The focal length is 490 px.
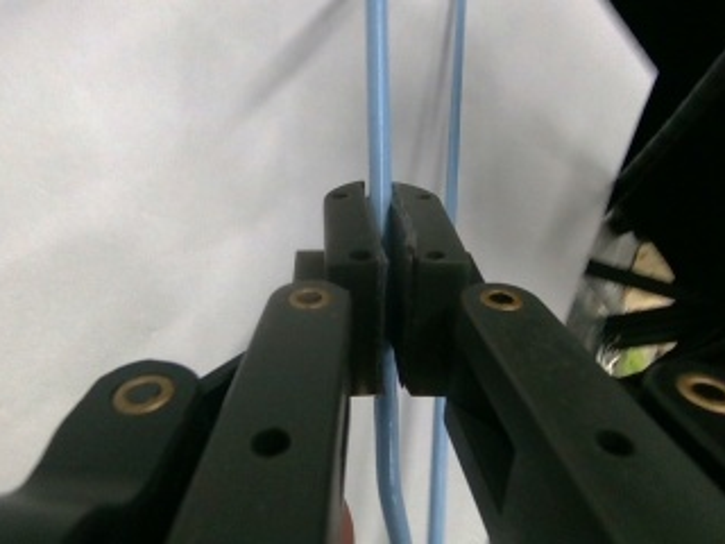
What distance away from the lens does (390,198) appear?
121 mm

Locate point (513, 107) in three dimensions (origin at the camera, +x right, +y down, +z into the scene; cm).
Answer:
(7.4, -8.1, 24.5)

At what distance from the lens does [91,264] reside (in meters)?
0.117

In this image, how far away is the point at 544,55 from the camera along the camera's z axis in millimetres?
278

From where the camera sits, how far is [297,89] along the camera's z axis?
0.168m

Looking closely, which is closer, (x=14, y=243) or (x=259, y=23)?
(x=14, y=243)

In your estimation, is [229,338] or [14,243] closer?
[14,243]

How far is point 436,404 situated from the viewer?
168 millimetres

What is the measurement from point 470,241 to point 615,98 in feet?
0.627

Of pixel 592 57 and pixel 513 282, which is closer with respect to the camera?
pixel 513 282

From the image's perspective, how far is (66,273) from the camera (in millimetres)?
113

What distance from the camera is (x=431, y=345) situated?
0.301 ft

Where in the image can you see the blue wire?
(379, 94)

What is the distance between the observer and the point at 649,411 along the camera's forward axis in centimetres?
6.3

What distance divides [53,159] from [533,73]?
0.775 ft

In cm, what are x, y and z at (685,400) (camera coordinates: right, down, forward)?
(4.0, 1.6, 6.1)

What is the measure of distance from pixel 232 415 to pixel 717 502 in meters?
0.050

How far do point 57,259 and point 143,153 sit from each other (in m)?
0.037
